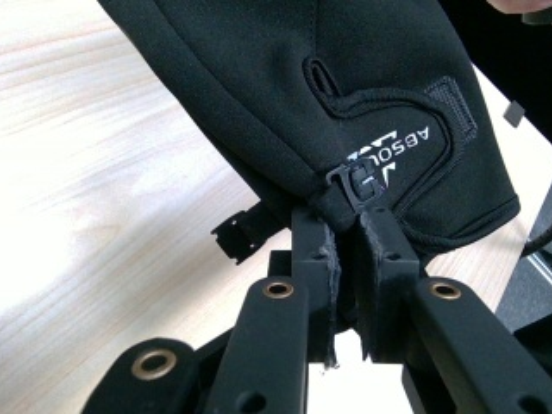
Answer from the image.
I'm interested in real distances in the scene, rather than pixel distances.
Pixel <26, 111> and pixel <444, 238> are 24.7 cm apart.
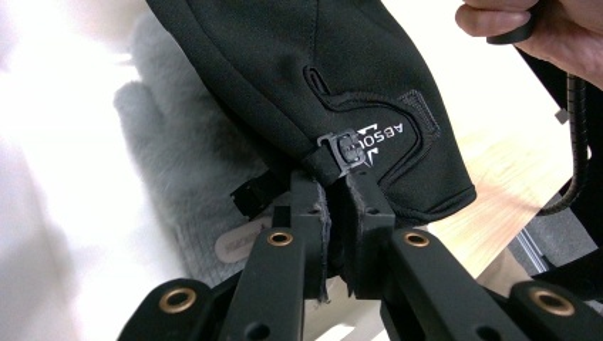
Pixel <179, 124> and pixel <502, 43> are 23.5 cm apart.
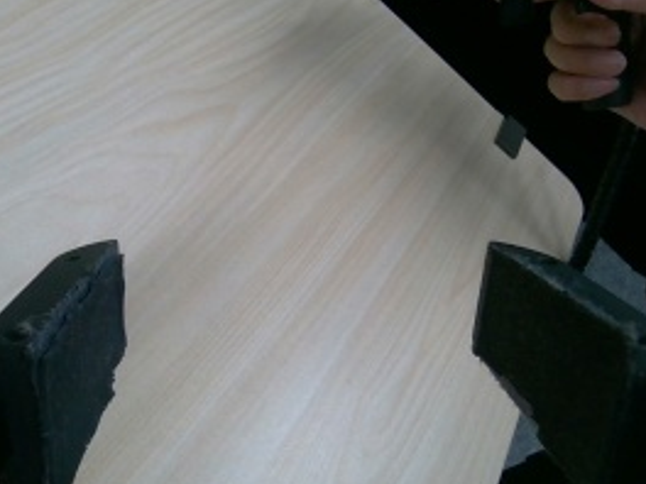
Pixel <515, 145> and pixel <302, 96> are 19.3 cm apart.
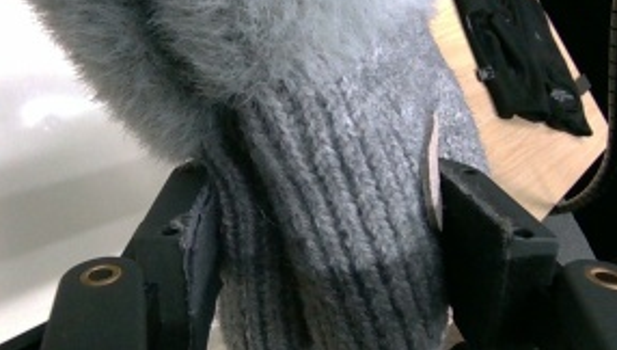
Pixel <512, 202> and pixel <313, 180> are 3.4 cm apart.
